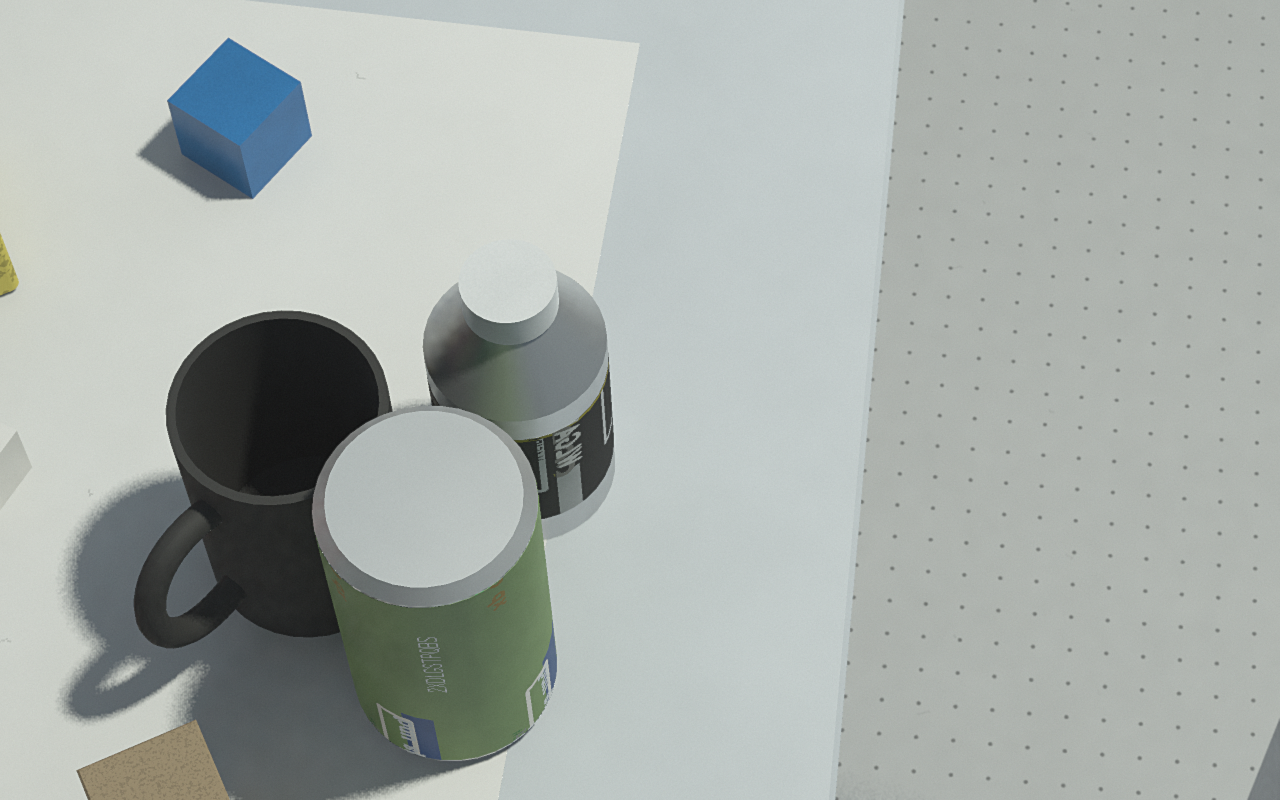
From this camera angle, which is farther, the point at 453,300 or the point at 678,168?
the point at 678,168

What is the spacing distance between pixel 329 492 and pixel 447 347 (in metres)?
0.078

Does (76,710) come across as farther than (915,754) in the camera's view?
No

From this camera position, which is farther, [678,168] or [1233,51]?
[1233,51]

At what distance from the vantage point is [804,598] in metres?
0.992

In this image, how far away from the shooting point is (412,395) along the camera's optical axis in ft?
3.390

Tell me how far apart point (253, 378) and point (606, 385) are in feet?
0.372

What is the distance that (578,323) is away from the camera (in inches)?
36.86

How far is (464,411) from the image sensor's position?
0.893 meters

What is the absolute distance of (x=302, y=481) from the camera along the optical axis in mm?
1013

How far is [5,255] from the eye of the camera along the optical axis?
40.90 inches

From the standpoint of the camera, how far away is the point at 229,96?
1056 millimetres

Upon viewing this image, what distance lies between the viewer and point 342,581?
2.855 feet

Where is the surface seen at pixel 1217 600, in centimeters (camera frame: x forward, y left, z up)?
(199.9, -38.3, -13.3)

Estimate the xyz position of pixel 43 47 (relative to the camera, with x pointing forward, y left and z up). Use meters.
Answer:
(1.110, 0.220, 0.130)

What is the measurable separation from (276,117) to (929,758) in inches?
39.44

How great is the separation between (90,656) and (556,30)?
292mm
